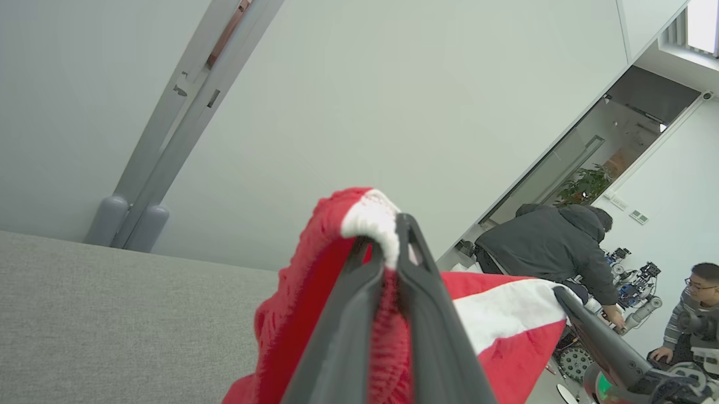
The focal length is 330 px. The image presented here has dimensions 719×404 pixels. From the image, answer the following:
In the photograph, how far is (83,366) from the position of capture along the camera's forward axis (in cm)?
25.2

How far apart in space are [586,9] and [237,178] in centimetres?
95.9

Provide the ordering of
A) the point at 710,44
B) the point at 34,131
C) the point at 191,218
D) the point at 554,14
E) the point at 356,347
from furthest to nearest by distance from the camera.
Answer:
the point at 710,44 → the point at 554,14 → the point at 191,218 → the point at 34,131 → the point at 356,347

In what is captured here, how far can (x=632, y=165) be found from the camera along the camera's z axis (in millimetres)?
3417

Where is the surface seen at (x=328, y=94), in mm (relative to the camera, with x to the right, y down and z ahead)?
(-59, -215, 646)

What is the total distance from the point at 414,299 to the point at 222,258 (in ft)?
2.62

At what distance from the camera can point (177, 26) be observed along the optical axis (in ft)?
1.58

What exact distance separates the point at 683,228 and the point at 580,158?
1274mm

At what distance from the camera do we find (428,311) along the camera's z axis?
0.07 meters

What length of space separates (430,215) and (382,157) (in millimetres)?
335

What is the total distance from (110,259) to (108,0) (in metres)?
0.34

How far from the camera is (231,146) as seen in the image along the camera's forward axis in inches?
24.76

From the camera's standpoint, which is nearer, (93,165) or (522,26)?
(93,165)

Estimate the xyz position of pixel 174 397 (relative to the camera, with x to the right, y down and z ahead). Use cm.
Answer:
(-15.6, 16.6, 27.3)

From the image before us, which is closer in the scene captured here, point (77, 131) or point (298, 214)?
point (77, 131)

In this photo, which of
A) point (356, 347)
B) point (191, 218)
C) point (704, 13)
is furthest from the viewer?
point (704, 13)

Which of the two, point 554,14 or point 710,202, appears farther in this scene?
point 710,202

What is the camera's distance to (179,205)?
2.164 feet

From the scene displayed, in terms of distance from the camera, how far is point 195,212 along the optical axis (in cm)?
68.4

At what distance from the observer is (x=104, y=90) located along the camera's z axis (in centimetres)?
49.0

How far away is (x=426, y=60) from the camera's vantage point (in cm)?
69.1

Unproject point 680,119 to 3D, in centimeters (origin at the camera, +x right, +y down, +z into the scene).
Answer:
(348.5, -89.6, 320.2)

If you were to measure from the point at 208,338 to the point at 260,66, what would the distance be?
0.44 metres
